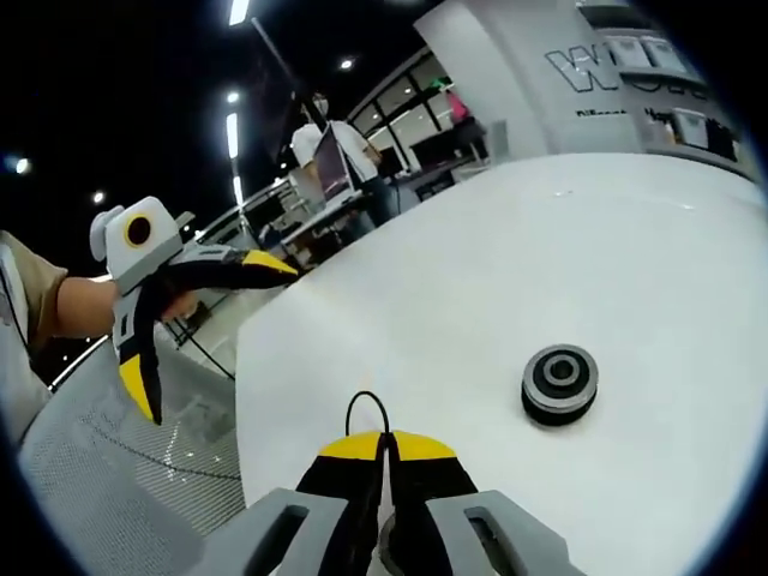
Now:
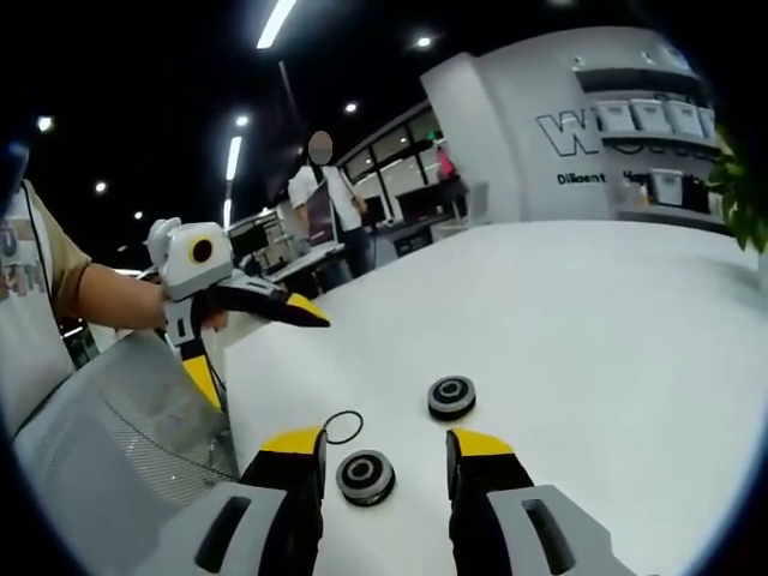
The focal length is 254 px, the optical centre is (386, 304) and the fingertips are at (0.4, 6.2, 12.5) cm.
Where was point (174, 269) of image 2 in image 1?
[114, 259]
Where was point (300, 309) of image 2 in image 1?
[260, 266]
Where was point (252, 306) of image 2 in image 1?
[212, 278]
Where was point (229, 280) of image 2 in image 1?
[180, 255]
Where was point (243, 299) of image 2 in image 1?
[201, 272]
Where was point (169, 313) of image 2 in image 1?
[117, 311]
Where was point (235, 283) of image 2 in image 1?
[187, 257]
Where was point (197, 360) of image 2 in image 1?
[131, 362]
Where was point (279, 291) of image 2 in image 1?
[235, 251]
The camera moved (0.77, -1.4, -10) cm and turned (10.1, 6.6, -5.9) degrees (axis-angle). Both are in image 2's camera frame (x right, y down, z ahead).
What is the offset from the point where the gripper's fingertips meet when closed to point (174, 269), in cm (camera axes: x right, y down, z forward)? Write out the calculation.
Match in image 1: (114, 259)
Lens distortion: too large to triangulate
Estimated depth ≈ 16.7 cm
Right of the camera ≈ -19.0 cm
Down from the camera ≈ -3.2 cm
From the fingertips = (right, down, depth) - fingertips = (-19.0, -3.2, 16.7) - (0.4, 6.2, 12.5) = (-19.4, -9.4, 4.2) cm
Between the fingers? no
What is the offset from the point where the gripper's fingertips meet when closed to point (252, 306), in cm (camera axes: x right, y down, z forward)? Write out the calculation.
Match in image 1: (212, 278)
Lens distortion: too large to triangulate
Estimated depth ≈ 23.2 cm
Right of the camera ≈ -13.6 cm
Down from the camera ≈ 0.2 cm
From the fingertips = (right, down, depth) - fingertips = (-13.6, 0.2, 23.2) - (0.4, 6.2, 12.5) = (-14.0, -6.0, 10.7) cm
Between the fingers? no
